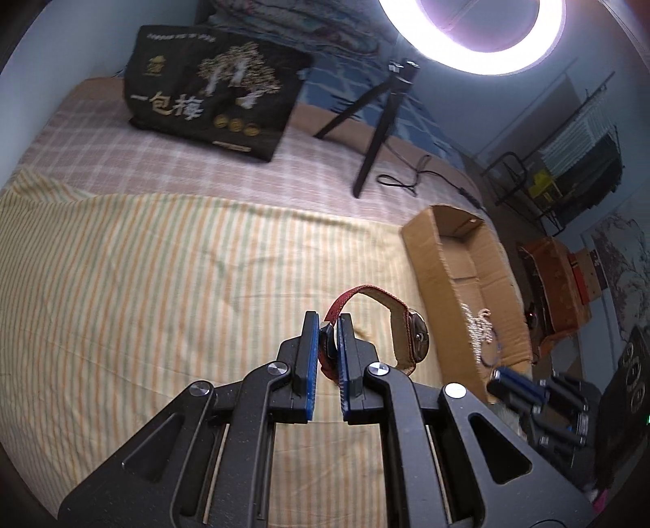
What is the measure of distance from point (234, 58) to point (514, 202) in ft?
8.348

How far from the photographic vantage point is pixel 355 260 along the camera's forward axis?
0.284 meters

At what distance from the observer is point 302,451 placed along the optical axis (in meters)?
0.168

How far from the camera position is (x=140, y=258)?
0.181 m

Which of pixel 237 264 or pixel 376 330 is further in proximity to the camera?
pixel 376 330

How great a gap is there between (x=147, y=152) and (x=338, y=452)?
1.266 feet

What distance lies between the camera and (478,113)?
1.427 metres

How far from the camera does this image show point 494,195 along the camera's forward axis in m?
1.665

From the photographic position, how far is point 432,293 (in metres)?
0.279

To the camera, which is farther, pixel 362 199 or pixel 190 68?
pixel 362 199

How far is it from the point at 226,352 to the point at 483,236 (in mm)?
414

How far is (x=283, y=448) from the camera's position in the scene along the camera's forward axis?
16.4 cm

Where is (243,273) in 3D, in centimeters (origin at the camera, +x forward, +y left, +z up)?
(22.3, 7.6, -1.5)

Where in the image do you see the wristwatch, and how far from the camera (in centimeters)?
[410, 331], 12.5 centimeters

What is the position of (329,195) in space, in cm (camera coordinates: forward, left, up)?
(31.9, -0.4, 8.0)

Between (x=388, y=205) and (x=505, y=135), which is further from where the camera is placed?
(x=505, y=135)

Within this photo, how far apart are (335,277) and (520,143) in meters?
2.433

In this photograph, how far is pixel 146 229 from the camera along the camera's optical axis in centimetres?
19.5
